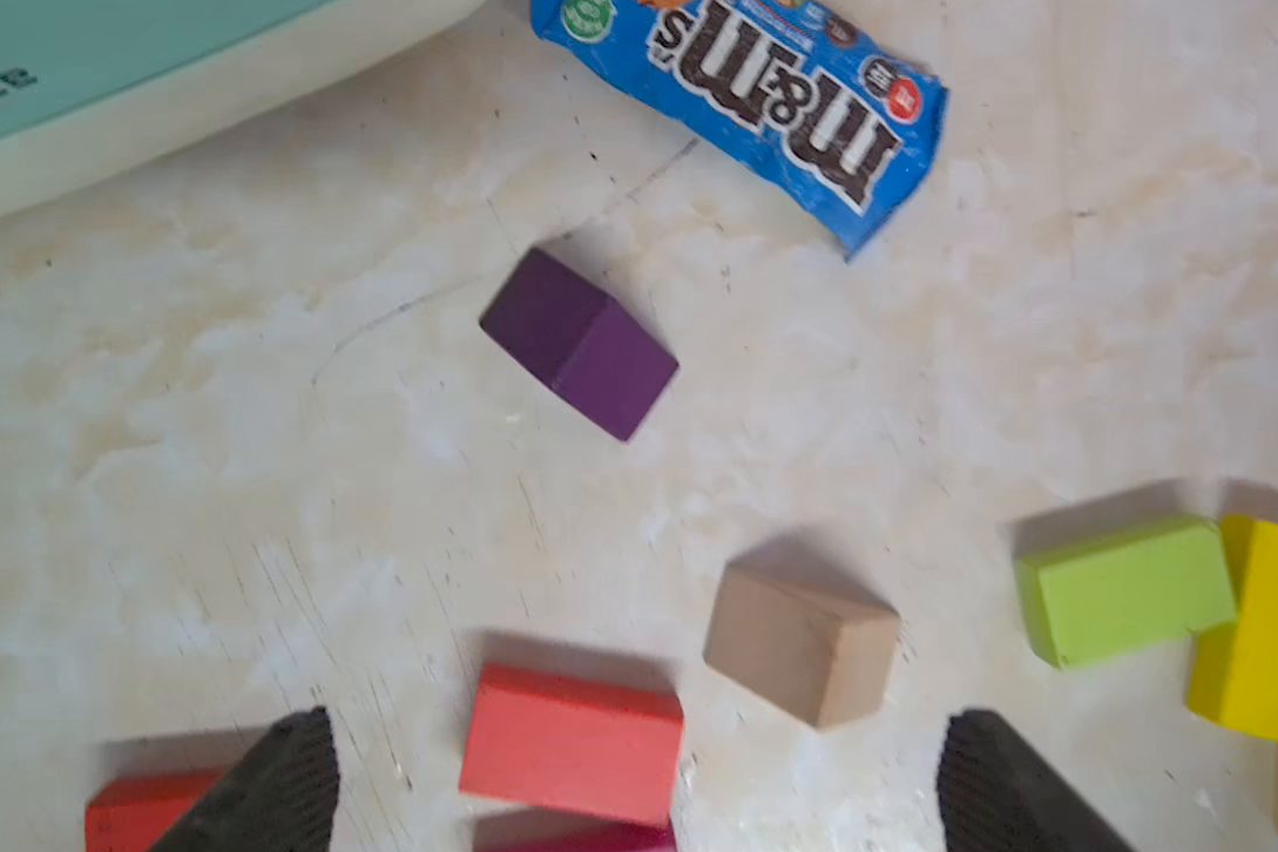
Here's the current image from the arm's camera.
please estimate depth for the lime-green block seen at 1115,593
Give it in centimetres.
24.0 centimetres, roughly.
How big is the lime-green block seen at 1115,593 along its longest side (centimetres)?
6.4 centimetres or so.
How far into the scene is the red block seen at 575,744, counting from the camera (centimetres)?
About 22.4 centimetres.
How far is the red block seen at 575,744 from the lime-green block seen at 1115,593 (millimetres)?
roughly 168 millimetres
